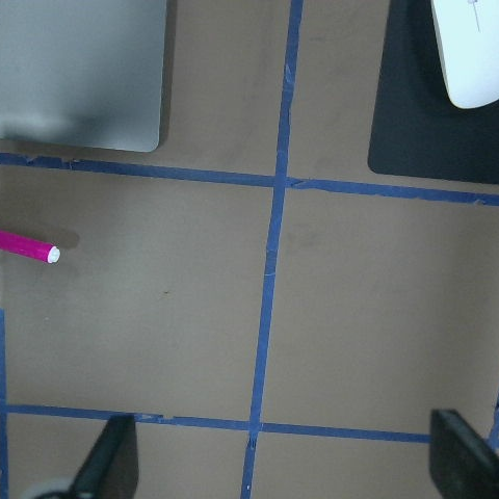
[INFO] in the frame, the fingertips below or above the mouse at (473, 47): Below.
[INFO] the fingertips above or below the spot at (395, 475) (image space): Above.
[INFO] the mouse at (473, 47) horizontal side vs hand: Right.
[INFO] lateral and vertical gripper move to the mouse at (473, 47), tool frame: Right by 16.7cm, up by 19.1cm.
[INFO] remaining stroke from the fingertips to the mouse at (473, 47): 24.1cm.
